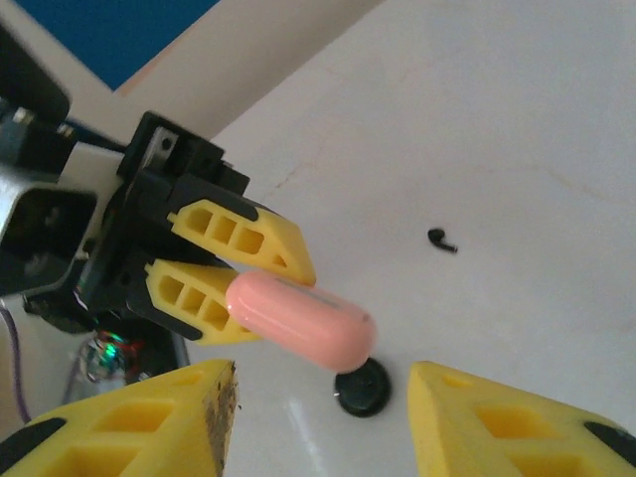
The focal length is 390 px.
Q1. Give the coordinates of the black earbud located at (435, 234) relative to where the fingertips meet when the gripper is closed, in cm, camera axes x right, y forward, z up.
A1. (11.2, 27.3, 3.7)

